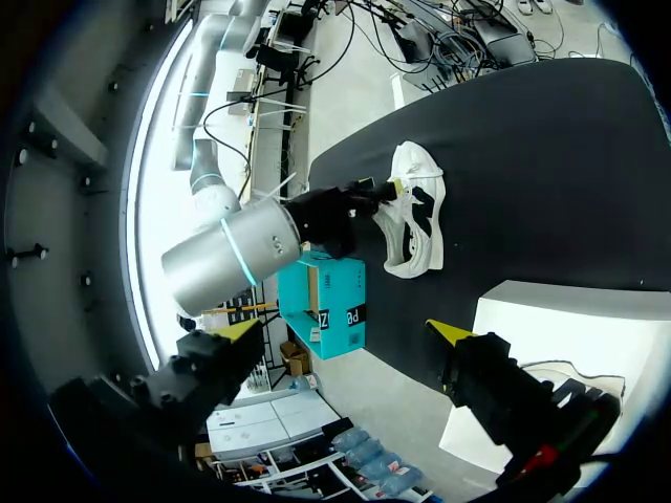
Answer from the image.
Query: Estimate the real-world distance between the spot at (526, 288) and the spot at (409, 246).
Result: About 10.2 in apart.
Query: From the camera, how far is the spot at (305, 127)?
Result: The depth is 112.4 in.
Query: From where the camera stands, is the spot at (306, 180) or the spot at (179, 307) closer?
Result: The spot at (179, 307) is in front.
